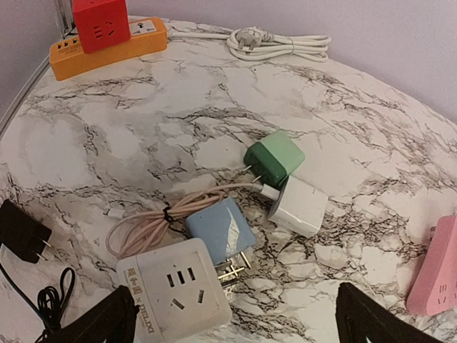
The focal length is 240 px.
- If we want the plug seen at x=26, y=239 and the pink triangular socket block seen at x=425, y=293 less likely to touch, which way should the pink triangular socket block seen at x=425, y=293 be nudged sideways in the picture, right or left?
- right
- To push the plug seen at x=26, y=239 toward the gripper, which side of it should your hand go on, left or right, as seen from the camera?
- left
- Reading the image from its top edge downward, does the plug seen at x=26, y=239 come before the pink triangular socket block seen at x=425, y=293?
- yes
